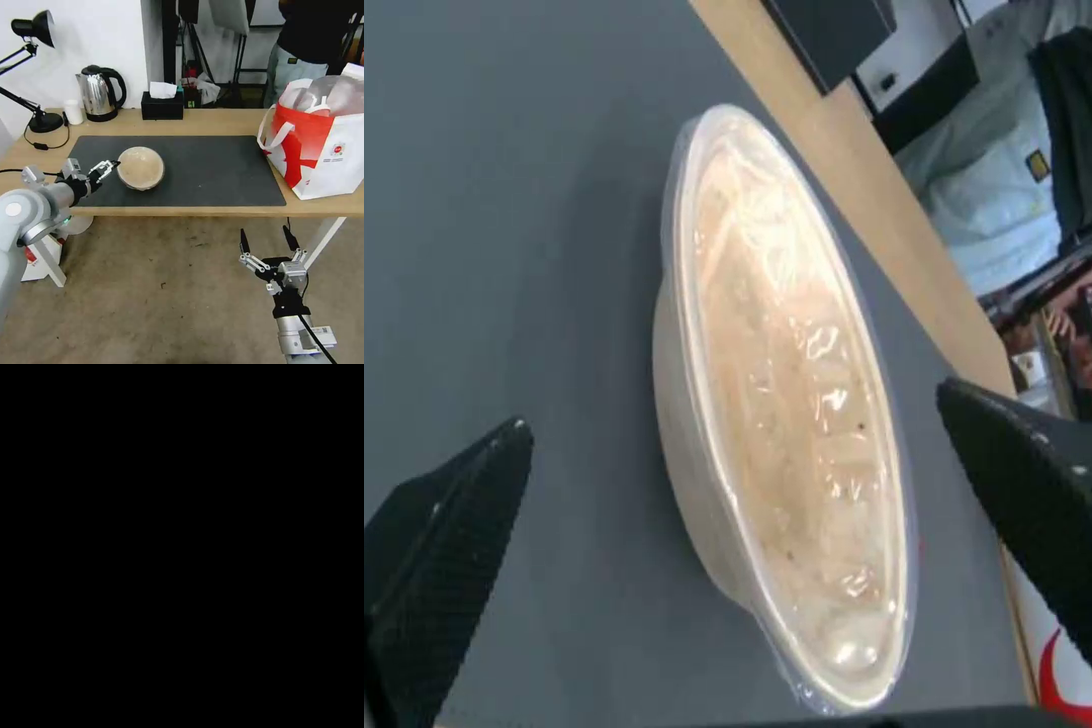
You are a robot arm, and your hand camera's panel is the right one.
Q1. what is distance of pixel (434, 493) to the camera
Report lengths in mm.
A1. 84mm.

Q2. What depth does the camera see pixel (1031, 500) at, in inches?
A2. 3.8in.

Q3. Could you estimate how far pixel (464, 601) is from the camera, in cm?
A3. 8.7cm.

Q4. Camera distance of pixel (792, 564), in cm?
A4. 23.4cm.

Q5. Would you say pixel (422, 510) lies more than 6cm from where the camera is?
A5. Yes.

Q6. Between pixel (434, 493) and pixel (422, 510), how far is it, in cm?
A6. 0.4cm.

